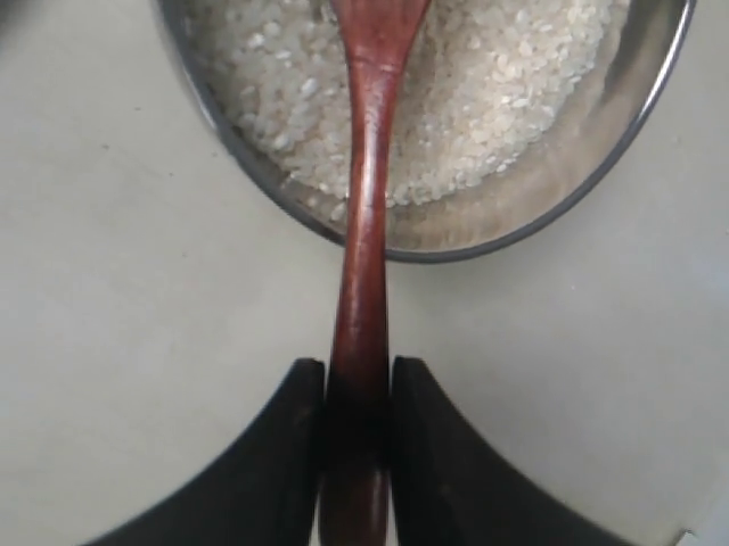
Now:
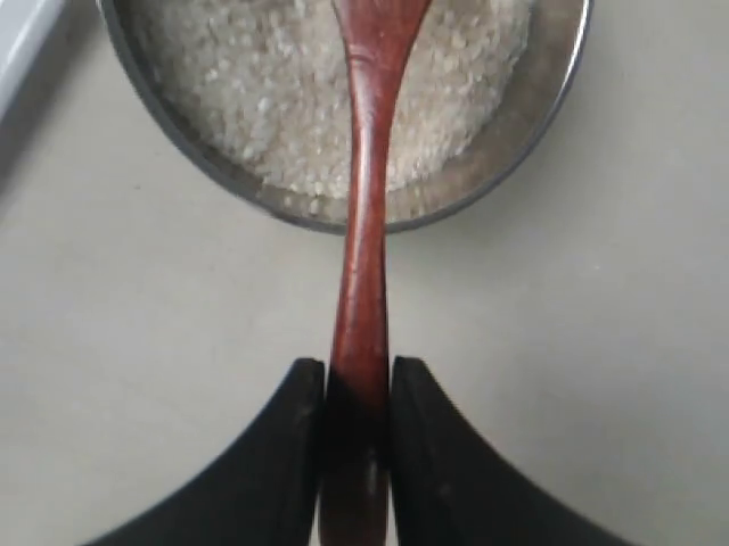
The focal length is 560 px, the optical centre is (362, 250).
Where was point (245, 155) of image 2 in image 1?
[277, 143]
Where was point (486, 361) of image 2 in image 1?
[456, 375]
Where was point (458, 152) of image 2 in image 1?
[500, 169]
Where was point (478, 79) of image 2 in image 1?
[538, 92]
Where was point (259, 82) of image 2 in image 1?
[307, 57]
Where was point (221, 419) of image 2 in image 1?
[172, 423]
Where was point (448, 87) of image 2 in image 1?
[505, 96]
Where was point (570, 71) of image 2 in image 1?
[644, 107]
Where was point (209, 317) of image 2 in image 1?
[176, 310]
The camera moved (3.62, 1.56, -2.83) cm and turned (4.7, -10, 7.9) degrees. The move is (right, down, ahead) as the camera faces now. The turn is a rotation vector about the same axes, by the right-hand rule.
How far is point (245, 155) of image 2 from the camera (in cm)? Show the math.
Match in image 1: (277, 143)
Lens distortion: small
Without the rotation = (277, 143) rotated by (-4.7, 10, -7.9) degrees = (365, 197)
Shift in x = 365 - 245 = 120 px
Pixels from centre = 365 - 362 = 3 px
Depth = (focal length * move right - pixels from centre * move ahead) / shift = (560 * 3.62 - 3 * (-2.83)) / 120 = (2027.2 - (-8.49)) / 120 = 2035.69 / 120 = 17.0 cm
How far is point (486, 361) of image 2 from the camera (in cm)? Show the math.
Match in image 1: (456, 375)
Lens distortion: small
Without the rotation = (456, 375) rotated by (-4.7, 10, -7.9) degrees = (585, 409)
Shift in x = 585 - 486 = 99 px
Pixels from centre = 585 - 362 = 223 px
Depth = (focal length * move right - pixels from centre * move ahead) / shift = (560 * 3.62 - 223 * (-2.83)) / 99 = (2027.2 - (-631.09)) / 99 = 2658.29 / 99 = 26.9 cm
